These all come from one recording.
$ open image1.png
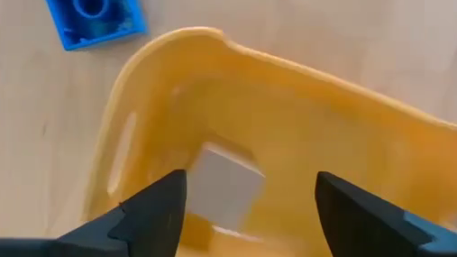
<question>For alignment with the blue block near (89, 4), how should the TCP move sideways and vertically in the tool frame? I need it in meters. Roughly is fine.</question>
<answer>left 0.07 metres, then up 0.06 metres</answer>
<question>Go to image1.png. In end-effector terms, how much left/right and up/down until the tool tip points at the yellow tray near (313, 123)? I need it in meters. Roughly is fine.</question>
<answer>right 0.04 metres, then up 0.01 metres</answer>
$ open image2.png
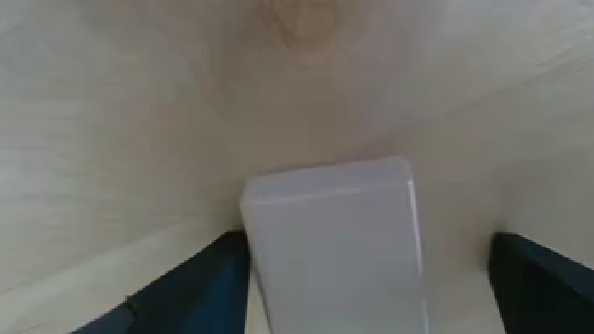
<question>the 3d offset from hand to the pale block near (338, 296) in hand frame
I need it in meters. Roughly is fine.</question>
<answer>left 0.01 metres, then down 0.00 metres, then back 0.01 metres</answer>
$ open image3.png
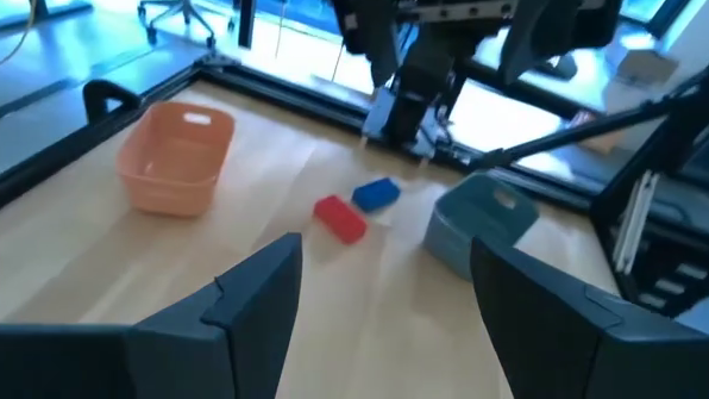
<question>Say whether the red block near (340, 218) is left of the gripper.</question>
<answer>yes</answer>
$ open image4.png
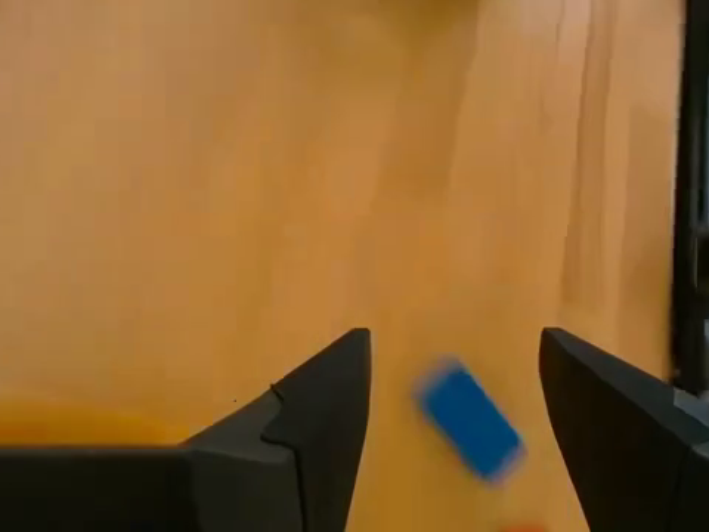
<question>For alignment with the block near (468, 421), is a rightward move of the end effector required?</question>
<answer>yes</answer>
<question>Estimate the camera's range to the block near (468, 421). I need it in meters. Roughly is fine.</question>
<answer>about 0.28 metres</answer>
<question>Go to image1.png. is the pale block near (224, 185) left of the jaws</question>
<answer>yes</answer>
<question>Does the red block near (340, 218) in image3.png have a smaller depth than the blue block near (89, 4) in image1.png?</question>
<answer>no</answer>
